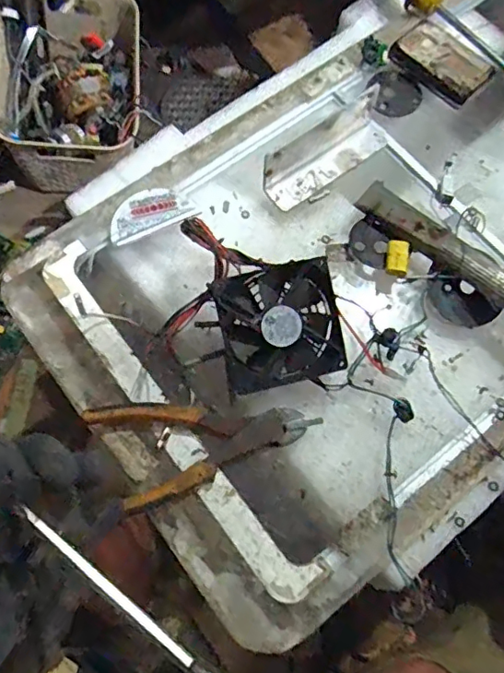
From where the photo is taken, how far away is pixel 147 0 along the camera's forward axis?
39.15 inches

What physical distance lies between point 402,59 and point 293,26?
1.735ft

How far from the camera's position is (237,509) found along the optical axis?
0.421m

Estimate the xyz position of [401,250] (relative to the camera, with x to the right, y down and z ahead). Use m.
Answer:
(0.130, -0.075, 0.470)

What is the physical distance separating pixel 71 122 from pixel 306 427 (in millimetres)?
611

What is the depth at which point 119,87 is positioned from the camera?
0.811 metres

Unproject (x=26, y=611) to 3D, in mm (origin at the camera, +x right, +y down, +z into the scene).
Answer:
(-123, 149, 289)

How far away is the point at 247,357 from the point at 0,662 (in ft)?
0.847

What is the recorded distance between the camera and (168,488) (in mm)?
408

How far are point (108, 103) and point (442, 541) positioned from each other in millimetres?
723

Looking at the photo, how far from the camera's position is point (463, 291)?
475 millimetres

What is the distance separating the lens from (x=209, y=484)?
42.6 centimetres

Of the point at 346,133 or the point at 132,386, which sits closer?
the point at 132,386

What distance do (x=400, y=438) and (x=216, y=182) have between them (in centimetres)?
29.3

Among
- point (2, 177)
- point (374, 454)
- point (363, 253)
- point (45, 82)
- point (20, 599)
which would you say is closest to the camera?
point (20, 599)

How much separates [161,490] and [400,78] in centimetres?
47.1

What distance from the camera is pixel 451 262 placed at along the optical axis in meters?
0.460

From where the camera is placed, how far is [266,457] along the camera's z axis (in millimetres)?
445

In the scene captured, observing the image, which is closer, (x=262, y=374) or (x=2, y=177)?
(x=262, y=374)

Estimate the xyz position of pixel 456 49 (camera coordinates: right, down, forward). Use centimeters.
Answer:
(20.7, -29.1, 54.9)

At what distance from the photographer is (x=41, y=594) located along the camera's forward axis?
0.297m

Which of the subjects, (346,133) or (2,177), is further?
(2,177)

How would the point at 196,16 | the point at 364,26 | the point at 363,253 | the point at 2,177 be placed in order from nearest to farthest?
the point at 363,253 → the point at 364,26 → the point at 2,177 → the point at 196,16
